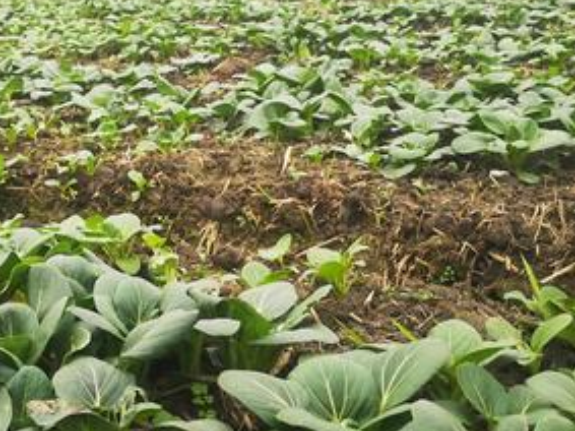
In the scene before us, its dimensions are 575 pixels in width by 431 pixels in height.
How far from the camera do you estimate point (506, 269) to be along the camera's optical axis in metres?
2.95

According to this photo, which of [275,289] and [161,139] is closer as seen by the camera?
[275,289]

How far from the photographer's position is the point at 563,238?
305 centimetres

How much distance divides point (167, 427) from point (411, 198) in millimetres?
1900

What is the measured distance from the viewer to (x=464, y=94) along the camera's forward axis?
455 centimetres

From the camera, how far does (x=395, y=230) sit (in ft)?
10.2

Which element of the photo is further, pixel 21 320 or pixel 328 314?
pixel 328 314

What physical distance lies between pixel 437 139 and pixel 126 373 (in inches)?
93.9

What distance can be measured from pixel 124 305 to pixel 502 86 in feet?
11.9

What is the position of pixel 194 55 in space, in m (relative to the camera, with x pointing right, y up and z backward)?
(-0.79, 1.35, -6.16)

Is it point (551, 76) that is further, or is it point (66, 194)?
point (551, 76)

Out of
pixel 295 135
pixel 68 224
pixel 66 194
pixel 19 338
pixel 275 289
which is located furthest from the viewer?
pixel 295 135

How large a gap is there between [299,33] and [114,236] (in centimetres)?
530

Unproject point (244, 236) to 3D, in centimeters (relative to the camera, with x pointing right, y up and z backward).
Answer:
(-19, -9, -321)

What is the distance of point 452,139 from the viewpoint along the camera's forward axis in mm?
4025

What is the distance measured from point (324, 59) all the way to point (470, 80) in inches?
55.0

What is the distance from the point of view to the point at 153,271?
2.55 metres

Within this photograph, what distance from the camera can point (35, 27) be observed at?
7957mm

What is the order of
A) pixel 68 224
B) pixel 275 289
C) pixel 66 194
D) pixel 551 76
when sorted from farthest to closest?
1. pixel 551 76
2. pixel 66 194
3. pixel 68 224
4. pixel 275 289

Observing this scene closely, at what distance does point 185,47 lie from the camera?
6.87 meters

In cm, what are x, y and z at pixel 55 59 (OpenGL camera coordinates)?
(-207, 139, -635)

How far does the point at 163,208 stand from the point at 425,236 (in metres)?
1.12

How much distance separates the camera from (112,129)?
4026 millimetres
